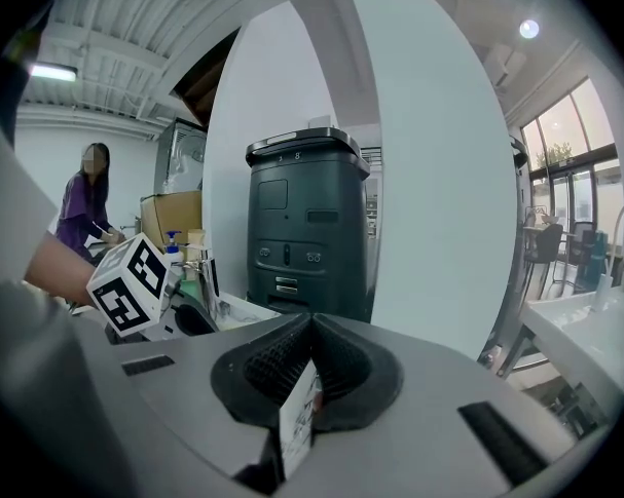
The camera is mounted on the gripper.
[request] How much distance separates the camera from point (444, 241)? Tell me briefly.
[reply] In this image, the depth of point (444, 241) is roughly 171 mm.
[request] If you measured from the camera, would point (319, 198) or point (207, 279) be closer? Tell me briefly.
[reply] Between point (207, 279) and point (319, 198), the nearer to the camera turns out to be point (207, 279).
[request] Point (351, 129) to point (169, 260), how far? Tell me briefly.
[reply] Straight-line distance, point (351, 129) to point (169, 260): 5848 mm.
